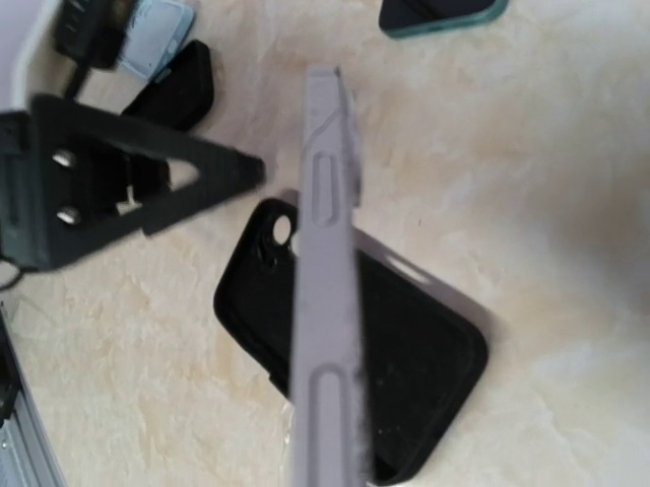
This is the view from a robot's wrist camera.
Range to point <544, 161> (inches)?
7.5 in
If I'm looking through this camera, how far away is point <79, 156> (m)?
0.181 m
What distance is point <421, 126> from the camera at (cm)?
23.4 cm
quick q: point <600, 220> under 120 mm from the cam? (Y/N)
N
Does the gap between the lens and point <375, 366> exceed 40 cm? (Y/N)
N
